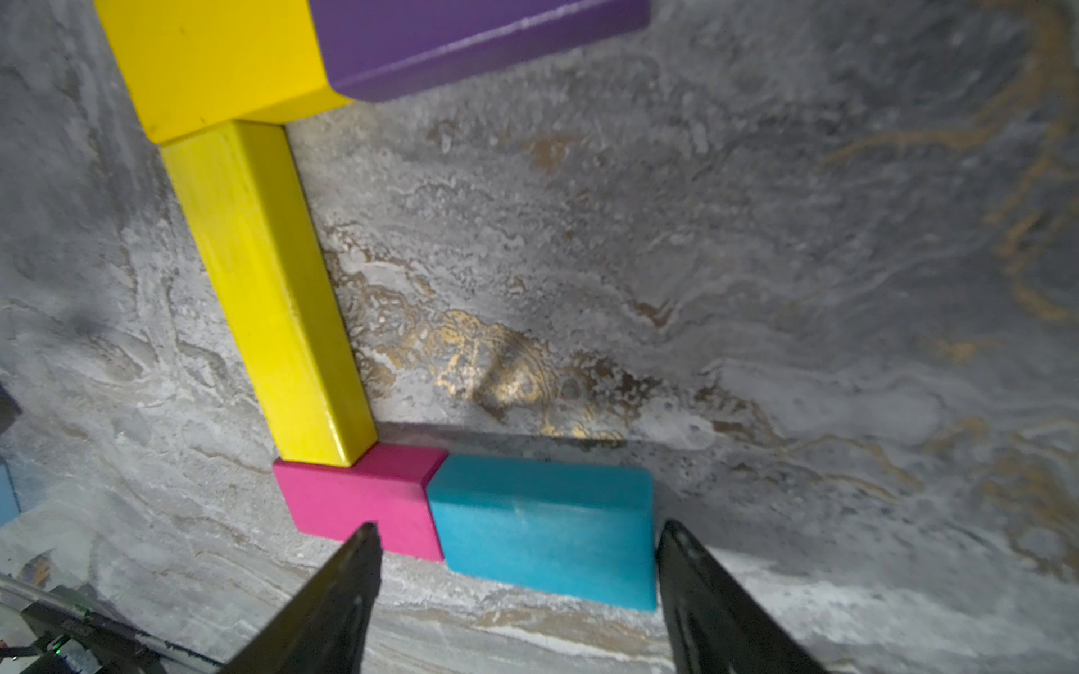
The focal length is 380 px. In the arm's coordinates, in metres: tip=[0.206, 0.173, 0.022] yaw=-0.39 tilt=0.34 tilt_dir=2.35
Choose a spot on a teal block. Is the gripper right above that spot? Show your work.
Teal block: pixel (543, 519)
Spot straight below the gripper: (528, 535)
Error right in the image ≈ 0.004 m
Error up in the image ≈ 0.006 m
Image right, in the arm's axes = (cos(yaw), sin(yaw)) = (cos(-0.39), sin(-0.39)) = (0.925, -0.380)
Image up, in the arm's axes = (-sin(yaw), cos(yaw)) = (0.380, 0.925)
Move = error right × image right + error up × image up = 0.004 × (0.925, -0.380) + 0.006 × (0.380, 0.925) = (0.006, 0.004) m
Target = tip + move = (0.206, 0.173) + (0.006, 0.004) = (0.212, 0.177) m
Length of the move = √(0.006² + 0.004²) = 0.007 m
Lined up (within 0.02 m)? 0.007 < 0.02, so yes
